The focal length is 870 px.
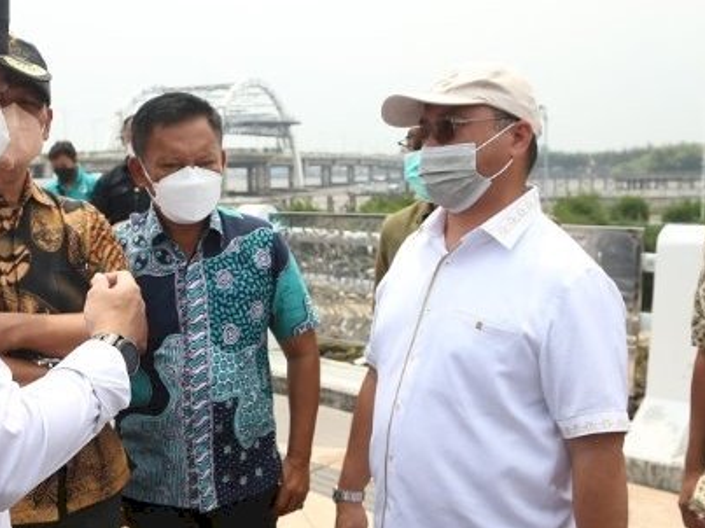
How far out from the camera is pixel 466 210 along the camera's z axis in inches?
75.5

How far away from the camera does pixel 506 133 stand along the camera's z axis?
72.8 inches

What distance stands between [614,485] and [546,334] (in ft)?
1.00

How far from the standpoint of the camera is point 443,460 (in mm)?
1732

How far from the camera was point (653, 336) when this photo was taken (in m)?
4.73

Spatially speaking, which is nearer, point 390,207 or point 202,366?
point 202,366

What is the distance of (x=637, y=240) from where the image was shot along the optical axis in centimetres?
492

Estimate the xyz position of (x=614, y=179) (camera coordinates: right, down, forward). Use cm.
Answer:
(1106, -357, 3773)

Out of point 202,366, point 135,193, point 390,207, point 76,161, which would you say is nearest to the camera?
point 202,366

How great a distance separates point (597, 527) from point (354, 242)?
17.5ft

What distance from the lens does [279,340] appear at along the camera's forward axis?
7.87 feet

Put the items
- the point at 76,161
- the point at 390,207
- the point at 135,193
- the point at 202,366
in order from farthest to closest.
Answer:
1. the point at 390,207
2. the point at 76,161
3. the point at 135,193
4. the point at 202,366

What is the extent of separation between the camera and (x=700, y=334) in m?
2.40

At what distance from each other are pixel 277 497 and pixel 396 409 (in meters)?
0.68

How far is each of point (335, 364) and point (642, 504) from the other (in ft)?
9.75

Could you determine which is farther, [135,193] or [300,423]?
[135,193]

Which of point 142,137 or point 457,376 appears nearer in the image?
point 457,376

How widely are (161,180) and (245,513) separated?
2.93ft

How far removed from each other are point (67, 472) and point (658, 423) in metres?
3.46

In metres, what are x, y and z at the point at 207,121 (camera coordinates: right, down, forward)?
(-0.39, -0.38, 2.30)

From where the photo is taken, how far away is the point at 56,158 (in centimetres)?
659

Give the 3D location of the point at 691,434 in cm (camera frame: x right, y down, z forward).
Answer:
(94, 47, 246)

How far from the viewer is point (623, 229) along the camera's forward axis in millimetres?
4933
